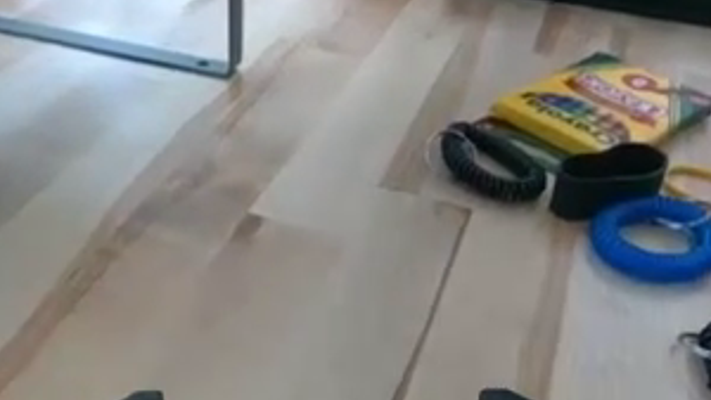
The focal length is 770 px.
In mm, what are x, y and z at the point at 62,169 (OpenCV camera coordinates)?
(-133, -14, 338)

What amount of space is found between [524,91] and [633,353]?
18.1 centimetres

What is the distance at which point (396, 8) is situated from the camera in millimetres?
540

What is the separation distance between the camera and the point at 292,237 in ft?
1.02

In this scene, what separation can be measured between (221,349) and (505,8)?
0.38 metres

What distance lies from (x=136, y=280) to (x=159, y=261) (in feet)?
0.05

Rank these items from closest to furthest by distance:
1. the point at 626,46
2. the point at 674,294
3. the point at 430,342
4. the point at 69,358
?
the point at 69,358, the point at 430,342, the point at 674,294, the point at 626,46

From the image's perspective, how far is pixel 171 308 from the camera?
269 millimetres

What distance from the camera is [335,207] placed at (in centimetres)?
33.4

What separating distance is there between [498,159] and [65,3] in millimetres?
307

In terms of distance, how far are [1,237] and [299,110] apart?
17.0cm

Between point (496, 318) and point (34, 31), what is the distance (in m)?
0.33

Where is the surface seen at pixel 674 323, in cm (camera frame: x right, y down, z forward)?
(11.5, 4.6, 29.3)

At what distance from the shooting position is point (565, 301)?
297 mm

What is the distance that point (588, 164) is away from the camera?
0.35 metres

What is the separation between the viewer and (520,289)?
0.30 metres

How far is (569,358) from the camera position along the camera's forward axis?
0.887 ft

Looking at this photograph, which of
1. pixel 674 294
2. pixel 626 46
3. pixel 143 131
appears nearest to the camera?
pixel 674 294

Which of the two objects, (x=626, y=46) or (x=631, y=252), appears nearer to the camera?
(x=631, y=252)

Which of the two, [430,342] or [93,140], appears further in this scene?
[93,140]

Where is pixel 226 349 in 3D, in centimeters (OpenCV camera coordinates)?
(-4.4, 5.1, 25.5)

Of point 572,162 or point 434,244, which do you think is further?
point 572,162

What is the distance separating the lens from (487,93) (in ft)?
1.45
